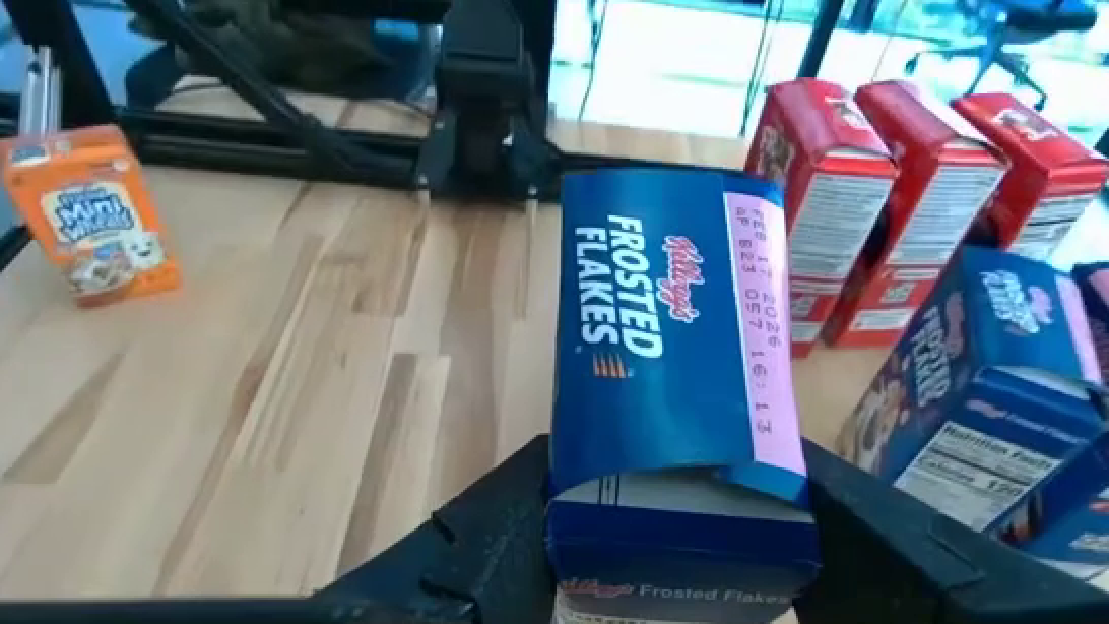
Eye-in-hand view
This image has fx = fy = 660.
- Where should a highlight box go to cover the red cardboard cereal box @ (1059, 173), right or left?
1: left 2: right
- 2
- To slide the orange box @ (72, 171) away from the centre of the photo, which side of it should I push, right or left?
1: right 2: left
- 1
